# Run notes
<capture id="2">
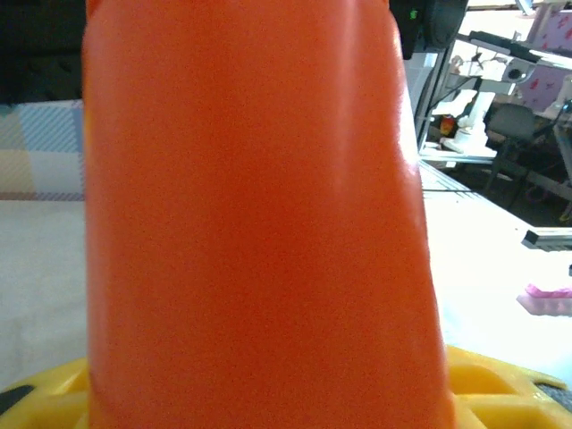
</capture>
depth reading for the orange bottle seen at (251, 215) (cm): 5
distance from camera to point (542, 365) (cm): 45
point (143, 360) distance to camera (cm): 5
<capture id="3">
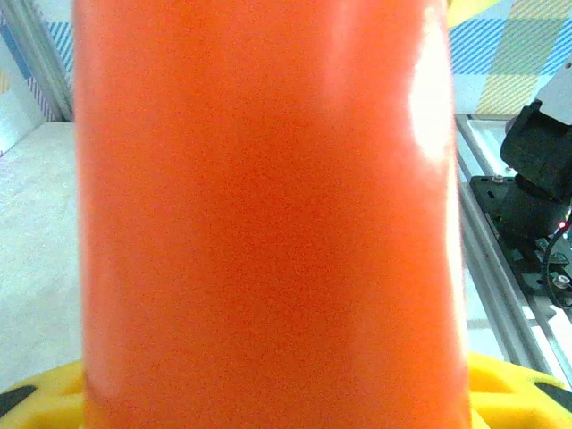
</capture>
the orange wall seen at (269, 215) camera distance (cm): 5
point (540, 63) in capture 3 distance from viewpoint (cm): 59
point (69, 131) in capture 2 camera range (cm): 67
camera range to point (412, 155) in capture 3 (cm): 5
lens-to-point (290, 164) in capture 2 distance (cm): 5
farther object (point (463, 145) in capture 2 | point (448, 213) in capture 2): point (463, 145) in capture 2
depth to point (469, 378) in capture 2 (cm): 7
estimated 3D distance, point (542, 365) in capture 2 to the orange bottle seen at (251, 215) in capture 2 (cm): 56
